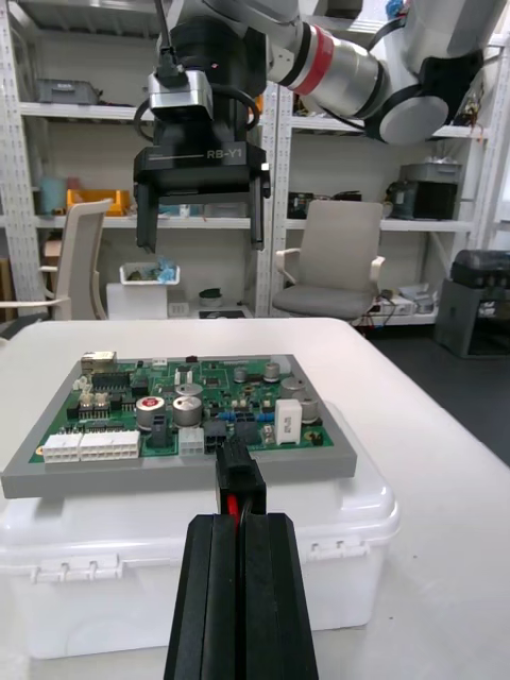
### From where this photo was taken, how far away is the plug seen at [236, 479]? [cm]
12.0

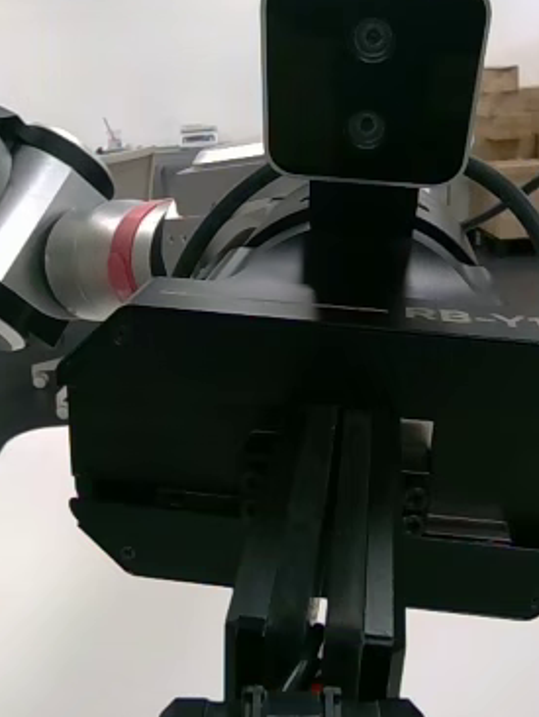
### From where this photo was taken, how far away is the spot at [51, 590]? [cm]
76.0

